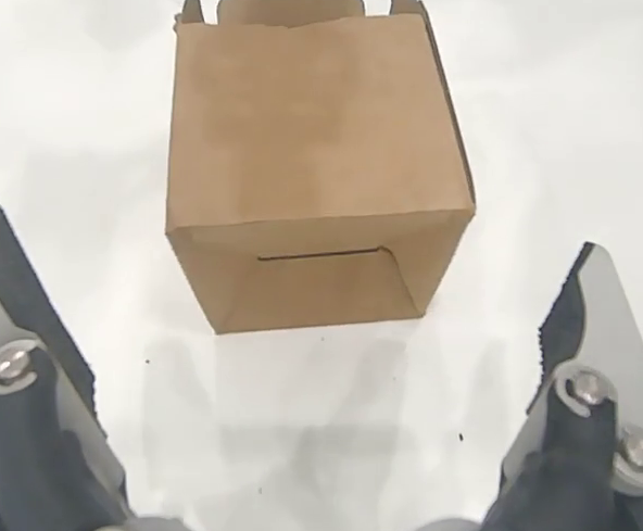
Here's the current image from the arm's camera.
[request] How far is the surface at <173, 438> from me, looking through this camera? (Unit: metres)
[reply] 0.183 metres
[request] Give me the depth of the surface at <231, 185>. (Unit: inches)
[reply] 4.9 inches
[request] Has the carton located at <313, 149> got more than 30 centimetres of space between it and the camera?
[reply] no
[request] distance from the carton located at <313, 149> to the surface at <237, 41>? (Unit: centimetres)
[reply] 4.3 centimetres
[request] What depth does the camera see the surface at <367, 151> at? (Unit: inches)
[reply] 5.0 inches
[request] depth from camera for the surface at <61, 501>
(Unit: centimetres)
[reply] 6.8 centimetres
